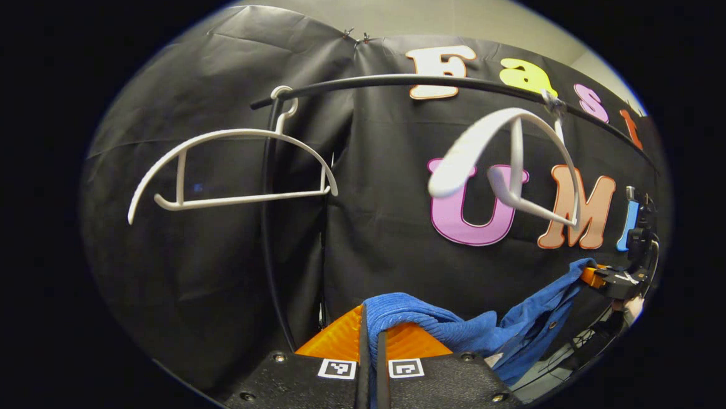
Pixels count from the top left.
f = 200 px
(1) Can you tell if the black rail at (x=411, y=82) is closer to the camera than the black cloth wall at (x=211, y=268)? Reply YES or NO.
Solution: YES
